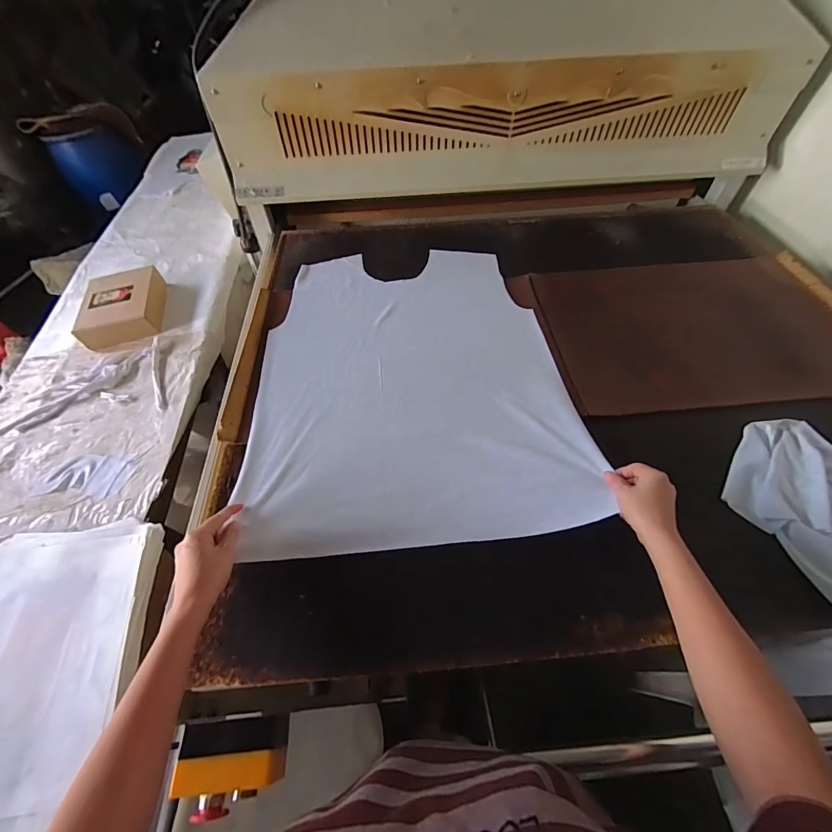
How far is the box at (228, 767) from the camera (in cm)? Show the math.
Edges: (173, 773), (284, 773)
Actual size ≈ 13.5 cm
Size in pixels = 284 − 173 = 111 px
Focal length ≈ 380 px
Distance = focal length × actual size ÷ size in pixels = 380 × 13.5 ÷ 111 = 46.2 cm
